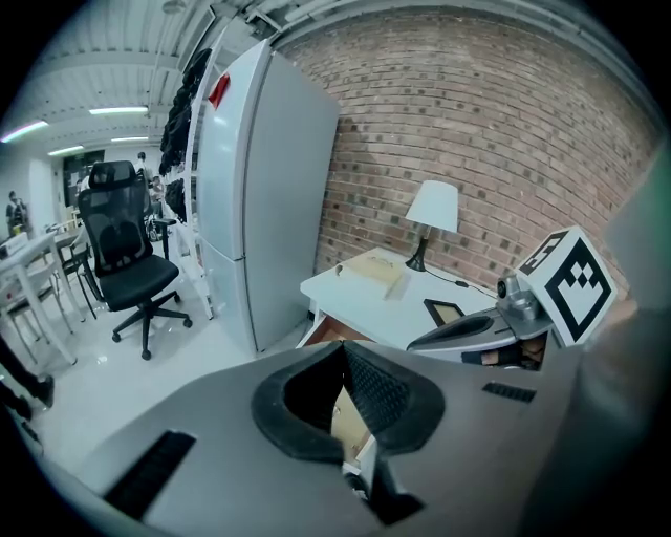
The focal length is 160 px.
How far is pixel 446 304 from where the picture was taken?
392 millimetres

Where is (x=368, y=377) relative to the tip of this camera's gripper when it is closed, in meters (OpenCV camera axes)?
(0.008, 0.004, -0.039)

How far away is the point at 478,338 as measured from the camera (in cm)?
10.4

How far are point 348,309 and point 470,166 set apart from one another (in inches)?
32.24

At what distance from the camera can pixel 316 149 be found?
0.679 metres

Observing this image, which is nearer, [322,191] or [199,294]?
[322,191]

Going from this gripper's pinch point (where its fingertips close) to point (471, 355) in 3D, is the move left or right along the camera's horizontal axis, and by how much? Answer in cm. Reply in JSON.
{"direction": "right", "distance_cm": 10.5}

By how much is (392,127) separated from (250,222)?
2.733ft

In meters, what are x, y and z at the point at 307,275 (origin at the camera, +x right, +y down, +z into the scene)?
(-0.201, 0.060, 1.052)

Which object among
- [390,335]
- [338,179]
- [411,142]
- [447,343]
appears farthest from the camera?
[338,179]

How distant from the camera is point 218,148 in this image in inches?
17.41

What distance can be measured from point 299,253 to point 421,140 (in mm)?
879

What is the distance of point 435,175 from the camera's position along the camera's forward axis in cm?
62.0

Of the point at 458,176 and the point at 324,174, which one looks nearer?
the point at 458,176

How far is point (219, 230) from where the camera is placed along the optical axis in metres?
0.560

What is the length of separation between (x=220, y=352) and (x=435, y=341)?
3.843ft

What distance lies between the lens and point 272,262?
73.3 cm

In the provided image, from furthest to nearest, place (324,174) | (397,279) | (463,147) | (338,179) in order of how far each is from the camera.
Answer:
(338,179) → (324,174) → (463,147) → (397,279)

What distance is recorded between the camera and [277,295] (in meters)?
0.847

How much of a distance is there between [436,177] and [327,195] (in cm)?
62.0

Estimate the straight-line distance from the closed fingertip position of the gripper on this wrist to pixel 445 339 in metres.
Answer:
0.095

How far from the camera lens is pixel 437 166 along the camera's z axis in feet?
1.969

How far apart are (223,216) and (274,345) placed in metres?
0.841

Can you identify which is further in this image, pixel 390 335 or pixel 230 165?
pixel 230 165

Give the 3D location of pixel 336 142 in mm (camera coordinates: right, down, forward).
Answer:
(-10, -749, 811)

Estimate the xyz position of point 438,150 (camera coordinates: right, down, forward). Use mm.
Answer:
(475, -546, 572)

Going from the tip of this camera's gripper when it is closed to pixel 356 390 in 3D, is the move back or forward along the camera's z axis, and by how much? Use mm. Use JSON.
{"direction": "back", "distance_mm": 29}
